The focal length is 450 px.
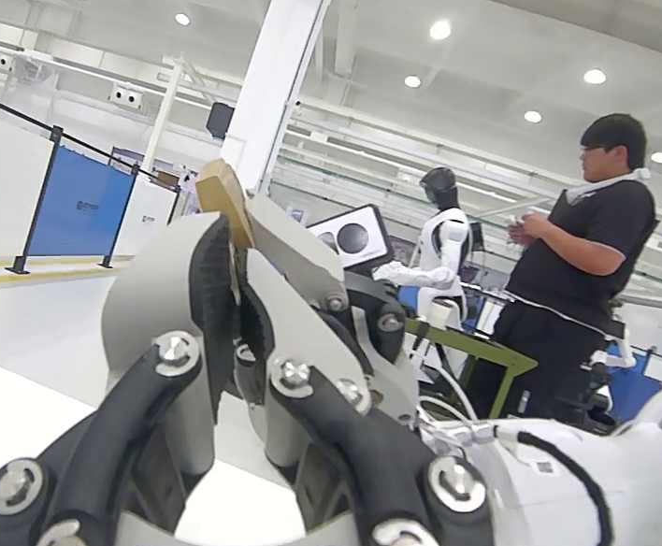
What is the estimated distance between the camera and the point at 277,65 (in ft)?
20.29

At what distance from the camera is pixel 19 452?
441 mm

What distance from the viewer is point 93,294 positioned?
3.28m

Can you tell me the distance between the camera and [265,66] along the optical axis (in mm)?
6167

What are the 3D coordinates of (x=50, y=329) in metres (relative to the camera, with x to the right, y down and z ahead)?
(-1.592, 0.331, 2.336)

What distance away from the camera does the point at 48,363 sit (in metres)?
1.97

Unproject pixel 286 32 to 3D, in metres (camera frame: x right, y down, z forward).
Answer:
(-0.608, -3.415, 6.182)

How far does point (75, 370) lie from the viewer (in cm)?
204.5

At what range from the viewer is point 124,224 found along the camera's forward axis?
4447 mm

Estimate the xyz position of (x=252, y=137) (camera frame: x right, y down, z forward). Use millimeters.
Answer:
(-1085, -1898, 6150)

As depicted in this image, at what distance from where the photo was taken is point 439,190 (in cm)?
270.7

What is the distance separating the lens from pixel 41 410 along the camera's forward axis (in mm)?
528
